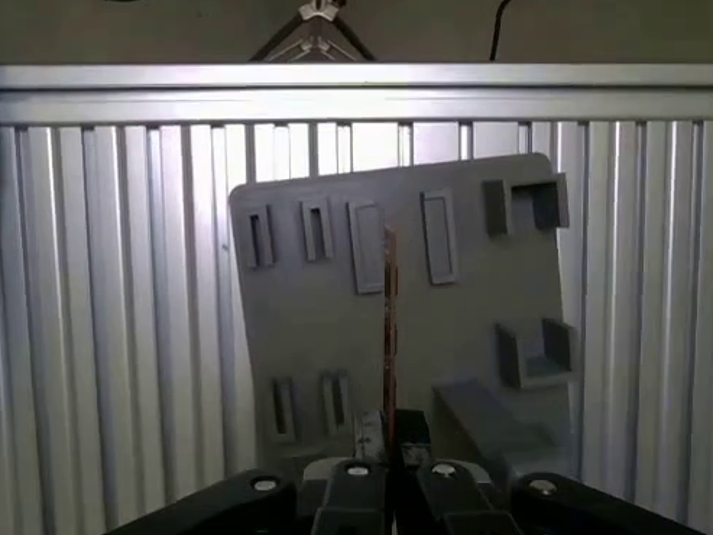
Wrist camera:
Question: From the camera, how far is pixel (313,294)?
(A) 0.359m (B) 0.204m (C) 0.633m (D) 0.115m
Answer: A

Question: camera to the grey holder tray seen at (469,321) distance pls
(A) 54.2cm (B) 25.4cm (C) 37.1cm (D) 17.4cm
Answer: C

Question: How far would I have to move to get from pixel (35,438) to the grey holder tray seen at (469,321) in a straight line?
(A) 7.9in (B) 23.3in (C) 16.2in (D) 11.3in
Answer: D

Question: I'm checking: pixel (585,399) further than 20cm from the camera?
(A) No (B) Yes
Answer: B

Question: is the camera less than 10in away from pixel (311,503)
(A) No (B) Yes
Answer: B

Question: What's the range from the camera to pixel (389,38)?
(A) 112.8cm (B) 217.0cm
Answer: A

